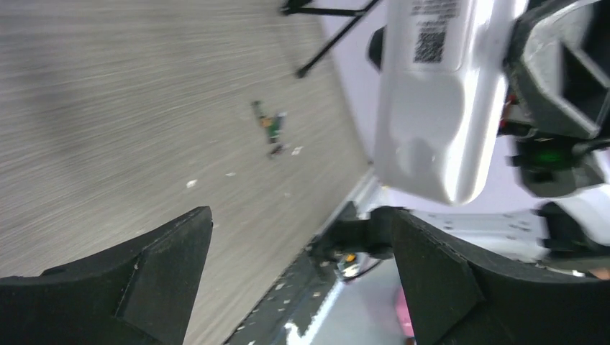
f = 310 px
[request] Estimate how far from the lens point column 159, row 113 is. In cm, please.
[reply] 36.1 cm from the camera.
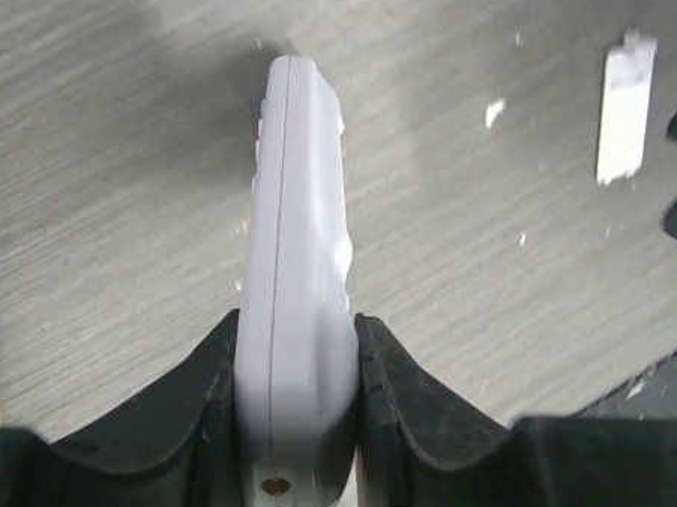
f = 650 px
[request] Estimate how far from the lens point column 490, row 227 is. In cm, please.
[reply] 27.5 cm from the camera.
